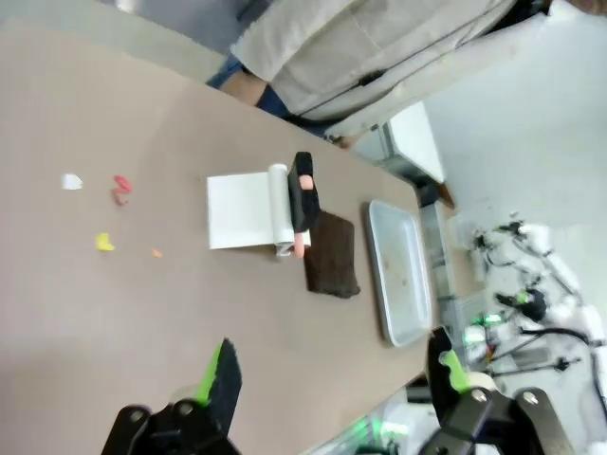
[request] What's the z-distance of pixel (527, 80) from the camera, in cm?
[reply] 247.7 cm
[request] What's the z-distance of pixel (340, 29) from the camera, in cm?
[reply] 58.0 cm
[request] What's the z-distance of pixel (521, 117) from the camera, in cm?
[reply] 301.9 cm
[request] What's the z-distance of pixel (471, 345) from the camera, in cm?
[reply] 186.2 cm
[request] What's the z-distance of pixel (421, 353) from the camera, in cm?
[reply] 91.2 cm
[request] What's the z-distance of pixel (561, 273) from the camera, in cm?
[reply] 159.8 cm
